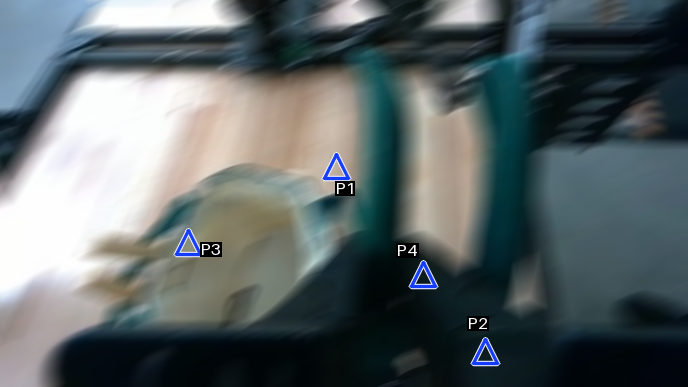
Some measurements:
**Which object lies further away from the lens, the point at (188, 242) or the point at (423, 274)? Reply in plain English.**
the point at (188, 242)

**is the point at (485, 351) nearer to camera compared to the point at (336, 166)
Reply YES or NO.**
YES

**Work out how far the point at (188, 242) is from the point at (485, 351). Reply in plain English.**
It's about 30.5 cm.

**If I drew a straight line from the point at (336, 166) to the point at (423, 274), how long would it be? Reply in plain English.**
Best guess: 41.1 cm.

